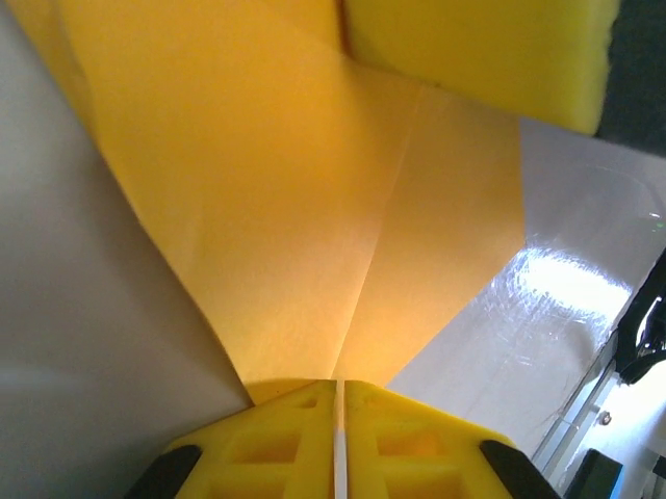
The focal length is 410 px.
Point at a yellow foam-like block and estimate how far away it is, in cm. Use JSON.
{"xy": [479, 51], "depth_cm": 5.5}
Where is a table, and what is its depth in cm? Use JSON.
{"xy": [562, 312], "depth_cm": 18.0}
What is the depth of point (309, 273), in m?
0.08
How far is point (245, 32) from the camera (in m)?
0.06
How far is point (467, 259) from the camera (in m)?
0.12
